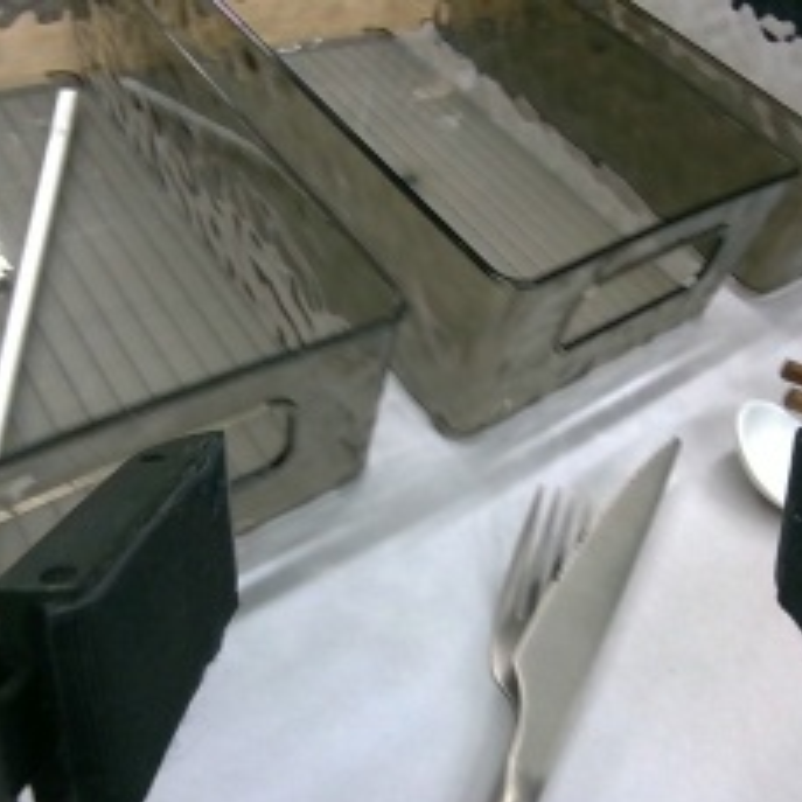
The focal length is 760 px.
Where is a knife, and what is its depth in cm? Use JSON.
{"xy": [555, 656], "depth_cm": 21.0}
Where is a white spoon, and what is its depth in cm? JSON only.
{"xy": [772, 429], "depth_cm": 27.9}
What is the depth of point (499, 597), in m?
0.24
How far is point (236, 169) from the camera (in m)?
0.25
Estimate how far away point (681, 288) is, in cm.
29.6
